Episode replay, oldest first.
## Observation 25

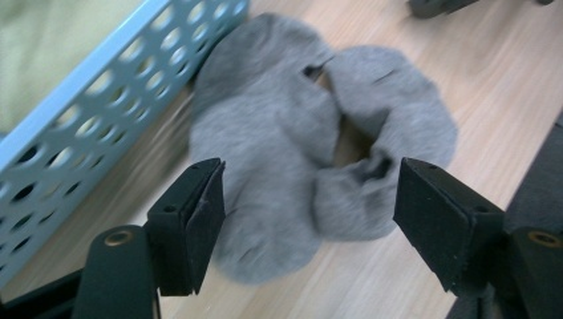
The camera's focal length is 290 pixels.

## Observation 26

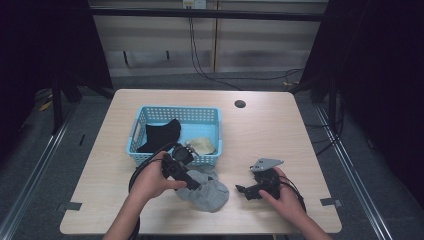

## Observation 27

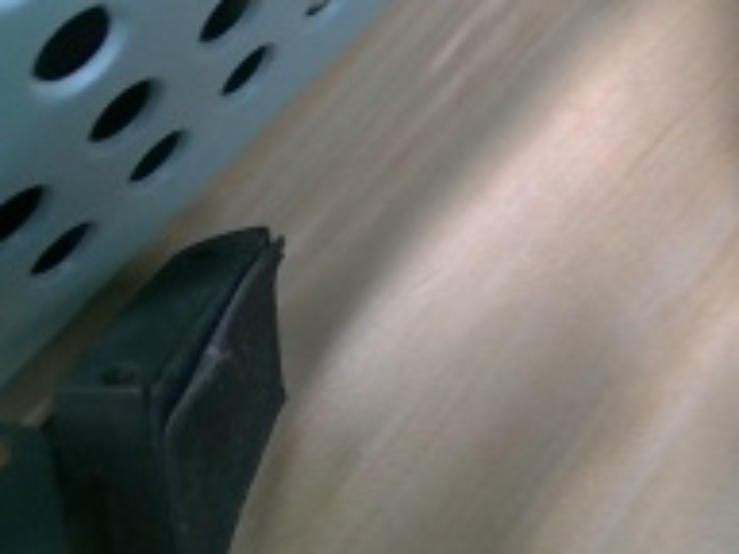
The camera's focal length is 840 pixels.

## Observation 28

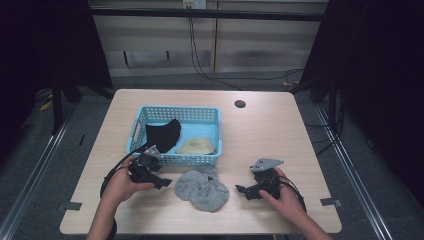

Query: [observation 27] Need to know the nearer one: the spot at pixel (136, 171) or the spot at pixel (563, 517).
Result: It looks like the spot at pixel (136, 171) is nearer.
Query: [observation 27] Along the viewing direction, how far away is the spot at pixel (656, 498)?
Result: The depth is 4.6 inches.
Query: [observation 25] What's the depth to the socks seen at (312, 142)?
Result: 6.1 inches, roughly.
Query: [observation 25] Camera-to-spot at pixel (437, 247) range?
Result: 3.1 inches from the camera.
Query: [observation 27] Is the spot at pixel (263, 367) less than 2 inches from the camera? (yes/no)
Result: no
